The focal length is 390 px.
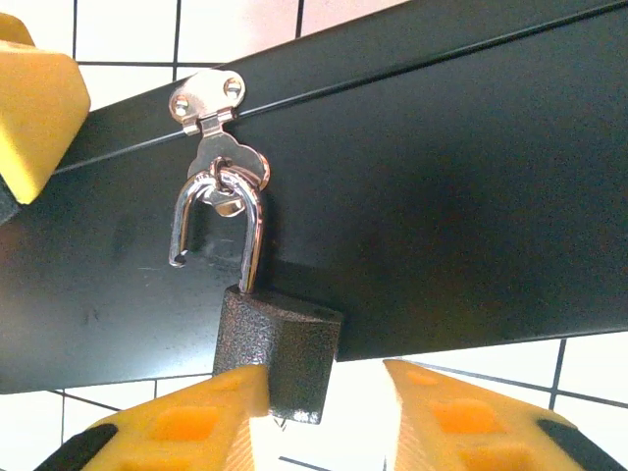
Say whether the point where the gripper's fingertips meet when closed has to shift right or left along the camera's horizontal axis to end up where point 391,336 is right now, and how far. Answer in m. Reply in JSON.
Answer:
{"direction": "right", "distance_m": 0.018}

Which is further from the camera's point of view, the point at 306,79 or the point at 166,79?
the point at 166,79

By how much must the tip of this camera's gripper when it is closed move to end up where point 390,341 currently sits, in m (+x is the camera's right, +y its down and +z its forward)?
(0.018, -0.008, 0.008)

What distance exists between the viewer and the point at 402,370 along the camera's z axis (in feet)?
0.271

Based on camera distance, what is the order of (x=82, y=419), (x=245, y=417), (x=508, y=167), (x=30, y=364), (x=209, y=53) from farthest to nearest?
(x=82, y=419), (x=209, y=53), (x=30, y=364), (x=508, y=167), (x=245, y=417)

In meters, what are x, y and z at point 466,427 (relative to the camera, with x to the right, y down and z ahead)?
(0.028, 0.035, 0.071)

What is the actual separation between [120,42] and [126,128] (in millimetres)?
262

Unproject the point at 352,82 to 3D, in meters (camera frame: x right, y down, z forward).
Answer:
(0.010, -0.039, 0.096)

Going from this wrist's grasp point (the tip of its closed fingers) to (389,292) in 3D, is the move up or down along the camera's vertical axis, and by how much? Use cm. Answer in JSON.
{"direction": "up", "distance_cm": 2.1}

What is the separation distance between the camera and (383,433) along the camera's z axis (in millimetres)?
283

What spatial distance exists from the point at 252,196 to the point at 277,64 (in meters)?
0.034

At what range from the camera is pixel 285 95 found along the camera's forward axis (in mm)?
98

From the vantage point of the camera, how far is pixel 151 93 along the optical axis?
4.24 inches

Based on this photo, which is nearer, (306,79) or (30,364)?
(306,79)

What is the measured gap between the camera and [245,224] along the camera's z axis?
10.7cm

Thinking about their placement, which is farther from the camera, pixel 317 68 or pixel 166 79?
pixel 166 79

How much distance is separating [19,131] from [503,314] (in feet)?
0.394

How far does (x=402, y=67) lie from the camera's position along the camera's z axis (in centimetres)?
9.3

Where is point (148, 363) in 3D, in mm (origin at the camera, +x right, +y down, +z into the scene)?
(-53, 40, 123)

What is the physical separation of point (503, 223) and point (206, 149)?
77 millimetres

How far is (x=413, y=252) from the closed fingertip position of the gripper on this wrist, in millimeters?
39

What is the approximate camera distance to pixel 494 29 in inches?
3.45

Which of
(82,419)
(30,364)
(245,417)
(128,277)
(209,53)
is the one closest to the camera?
(245,417)

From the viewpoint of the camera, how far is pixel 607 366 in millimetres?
242

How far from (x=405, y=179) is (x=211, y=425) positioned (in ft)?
0.227

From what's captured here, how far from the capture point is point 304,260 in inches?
4.11
